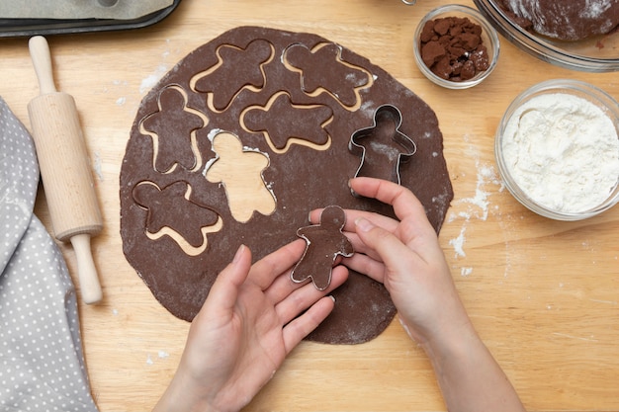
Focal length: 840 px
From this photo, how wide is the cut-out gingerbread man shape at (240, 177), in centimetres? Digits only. 5.8
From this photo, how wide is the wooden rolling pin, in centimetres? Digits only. 4.1
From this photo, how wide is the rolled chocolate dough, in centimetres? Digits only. 30.3
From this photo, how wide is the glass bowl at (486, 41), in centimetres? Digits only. 8.3
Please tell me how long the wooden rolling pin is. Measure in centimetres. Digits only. 24.1
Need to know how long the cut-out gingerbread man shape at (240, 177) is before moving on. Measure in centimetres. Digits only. 8.5
